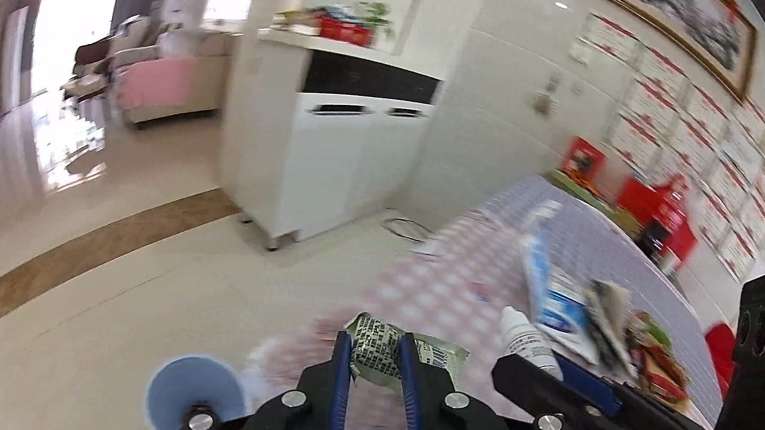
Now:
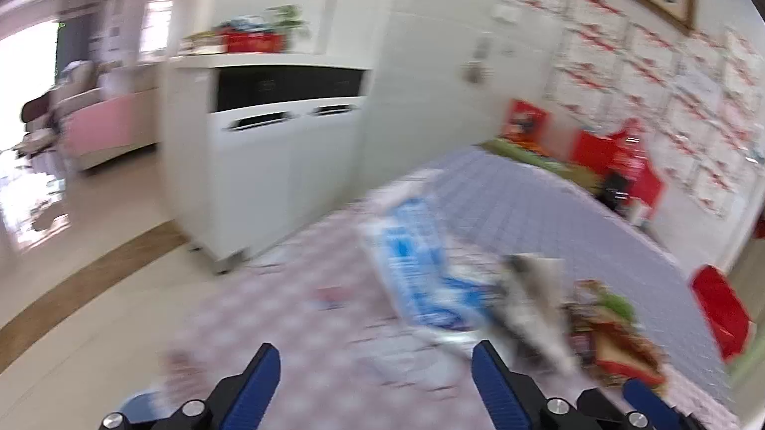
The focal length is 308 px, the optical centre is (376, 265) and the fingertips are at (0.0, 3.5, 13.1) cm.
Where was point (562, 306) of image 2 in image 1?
[624, 328]
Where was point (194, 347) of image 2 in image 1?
[387, 317]
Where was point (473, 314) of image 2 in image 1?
[571, 322]
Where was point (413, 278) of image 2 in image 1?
[542, 286]
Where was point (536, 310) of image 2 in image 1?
[609, 327]
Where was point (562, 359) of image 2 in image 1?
[629, 366]
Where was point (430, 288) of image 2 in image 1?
[545, 296]
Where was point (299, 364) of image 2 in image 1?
[472, 341]
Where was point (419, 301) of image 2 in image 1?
[541, 305]
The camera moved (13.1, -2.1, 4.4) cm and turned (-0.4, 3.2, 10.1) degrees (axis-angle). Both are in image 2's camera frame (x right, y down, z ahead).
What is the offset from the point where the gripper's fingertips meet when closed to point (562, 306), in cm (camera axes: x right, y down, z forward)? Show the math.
Same point in image 1: (624, 328)
Lens distortion: too large to triangulate
Estimated depth ≈ 29.8 cm
Right of the camera ≈ 20.8 cm
Down from the camera ≈ 4.6 cm
From the fingertips = (right, down, depth) - fingertips = (20.8, 4.6, 29.8) - (0.0, 3.5, 13.1) = (20.8, 1.1, 16.7) cm
Is that point where the fingertips would close? no
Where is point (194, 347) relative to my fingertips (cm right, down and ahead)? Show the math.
Same point in image 1: (387, 317)
Lens distortion: too large to triangulate
Estimated depth ≈ 19.0 cm
Right of the camera ≈ -13.3 cm
Down from the camera ≈ 6.0 cm
From the fingertips = (right, down, depth) - fingertips = (-13.3, 6.0, 19.0) - (0.0, 3.5, 13.1) = (-13.3, 2.5, 5.9) cm
Is that point where the fingertips would close? no
